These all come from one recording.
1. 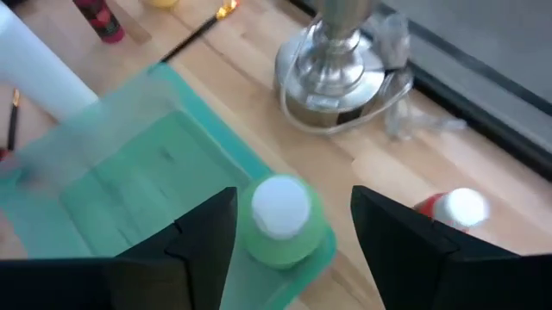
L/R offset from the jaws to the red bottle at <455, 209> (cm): right: 11.4
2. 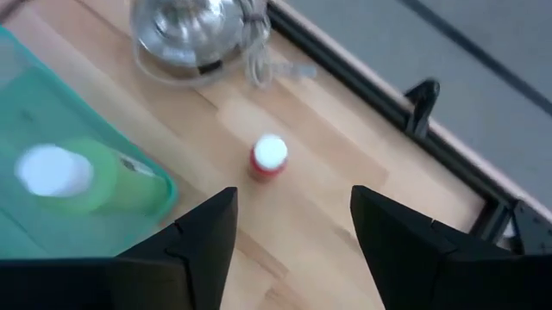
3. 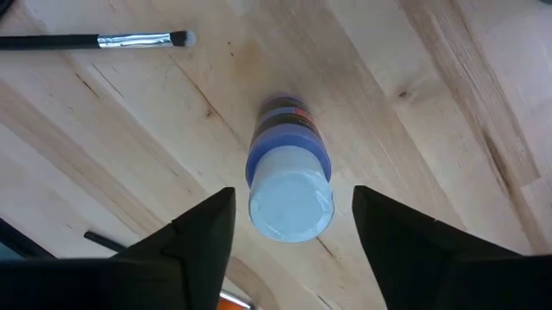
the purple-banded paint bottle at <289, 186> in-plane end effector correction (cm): left: 0.6; up: 1.6
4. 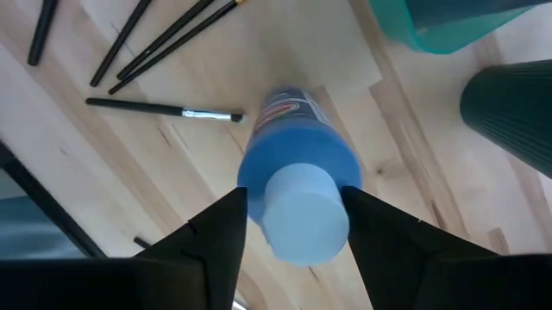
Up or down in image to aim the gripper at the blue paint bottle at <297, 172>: up
